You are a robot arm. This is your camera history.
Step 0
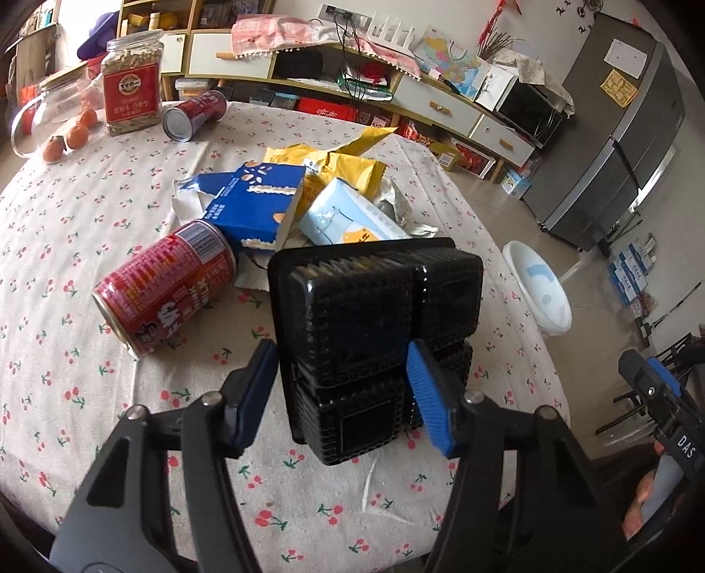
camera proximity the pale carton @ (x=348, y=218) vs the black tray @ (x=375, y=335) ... the black tray
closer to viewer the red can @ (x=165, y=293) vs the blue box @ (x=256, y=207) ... the red can
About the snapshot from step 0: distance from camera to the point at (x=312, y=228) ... 19.3 centimeters
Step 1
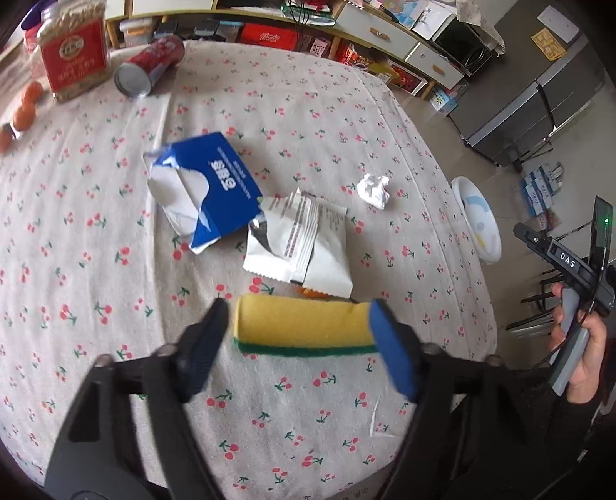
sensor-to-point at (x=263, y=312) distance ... 10.4 centimeters
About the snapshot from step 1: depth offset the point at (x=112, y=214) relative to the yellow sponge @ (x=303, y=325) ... 3.6 centimeters
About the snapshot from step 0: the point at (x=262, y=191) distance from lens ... 18.8 centimeters
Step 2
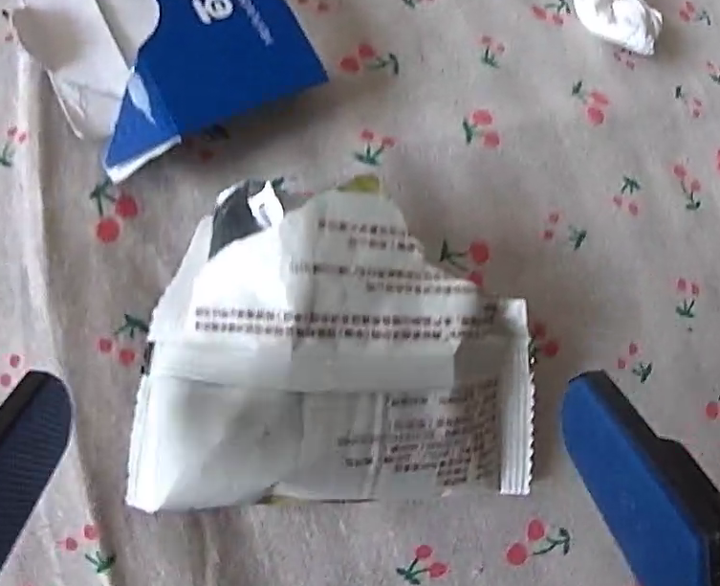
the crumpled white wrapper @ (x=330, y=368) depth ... 12.5 centimeters
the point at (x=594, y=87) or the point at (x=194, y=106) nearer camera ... the point at (x=194, y=106)
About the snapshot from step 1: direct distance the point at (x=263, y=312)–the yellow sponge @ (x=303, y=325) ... 2.0 centimeters
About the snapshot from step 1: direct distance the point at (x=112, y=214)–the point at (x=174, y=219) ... 5.5 centimeters
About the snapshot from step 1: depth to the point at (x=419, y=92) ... 124.0 centimeters
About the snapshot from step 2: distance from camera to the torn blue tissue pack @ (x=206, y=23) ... 14.6 centimeters
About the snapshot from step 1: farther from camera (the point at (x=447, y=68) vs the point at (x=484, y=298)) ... the point at (x=447, y=68)
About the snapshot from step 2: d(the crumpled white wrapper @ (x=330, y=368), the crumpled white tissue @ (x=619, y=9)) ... 16.4 centimeters
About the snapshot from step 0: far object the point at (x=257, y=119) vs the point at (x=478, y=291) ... the point at (x=257, y=119)
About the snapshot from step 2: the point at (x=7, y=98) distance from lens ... 14.6 centimeters
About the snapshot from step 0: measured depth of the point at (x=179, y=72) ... 75.5 centimeters
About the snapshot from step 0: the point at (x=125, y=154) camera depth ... 22.9 centimeters
